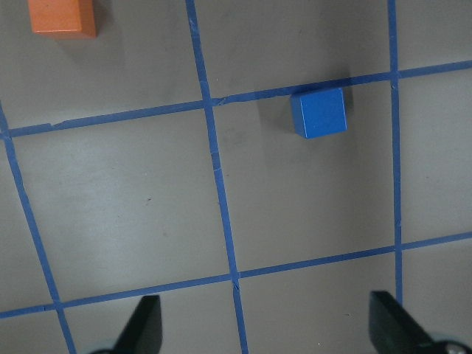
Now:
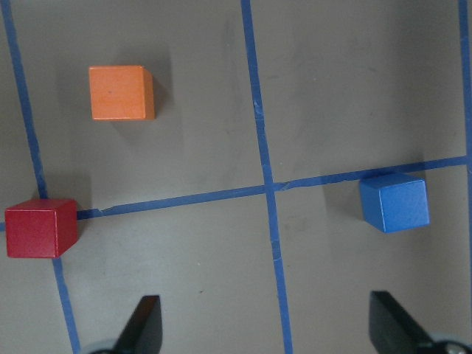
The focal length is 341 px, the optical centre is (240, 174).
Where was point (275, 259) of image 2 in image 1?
[215, 170]
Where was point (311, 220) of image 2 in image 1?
[247, 133]
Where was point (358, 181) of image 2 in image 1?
[289, 96]
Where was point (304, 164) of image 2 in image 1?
[238, 80]
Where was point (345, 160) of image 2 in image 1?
[277, 76]
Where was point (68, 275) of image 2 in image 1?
[28, 185]
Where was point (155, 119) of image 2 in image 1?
[96, 36]
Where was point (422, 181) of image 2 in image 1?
[340, 91]
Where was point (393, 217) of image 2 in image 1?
[313, 123]
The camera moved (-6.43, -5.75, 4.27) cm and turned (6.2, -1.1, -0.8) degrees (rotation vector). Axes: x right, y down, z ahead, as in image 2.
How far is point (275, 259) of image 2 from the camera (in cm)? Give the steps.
In image 1: (215, 170)
Lens distortion: small
With the camera's turn undone = (215, 170) rotated by (-6.2, 1.1, 0.8) degrees = (221, 207)
Shift in x = 221 - 275 = -54 px
Pixels from centre = 221 - 240 = -19 px
Depth = (focal length * move right - pixels from centre * move ahead) / shift = (341 * (-6.43) - (-19) * 4.27) / (-54) = (-2192.63 - (-81.13)) / (-54) = -2111.5 / (-54) = 39.1 cm
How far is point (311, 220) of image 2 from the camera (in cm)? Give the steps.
In image 1: (247, 133)
Lens distortion: small
With the camera's turn undone = (247, 133) rotated by (-6.2, 1.1, 0.8) degrees = (254, 170)
Shift in x = 254 - 311 = -57 px
Pixels from centre = 254 - 240 = 14 px
Depth = (focal length * move right - pixels from centre * move ahead) / shift = (341 * (-6.43) - 14 * 4.27) / (-57) = (-2192.63 - 59.78) / (-57) = -2252.41 / (-57) = 39.5 cm
